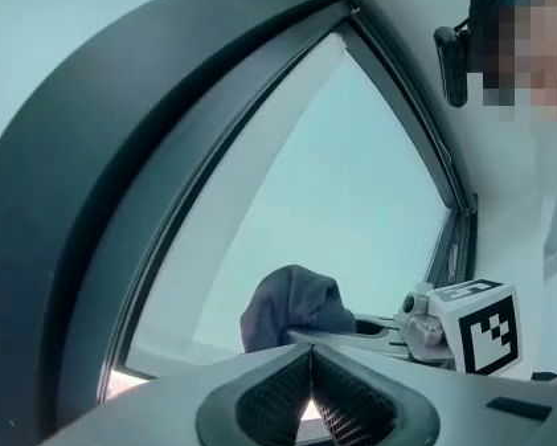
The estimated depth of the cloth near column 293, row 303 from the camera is 15.8 centimeters.
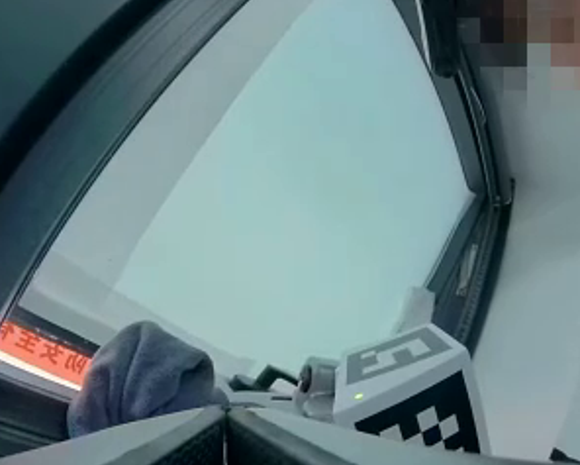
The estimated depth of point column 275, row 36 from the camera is 38.1 centimeters.
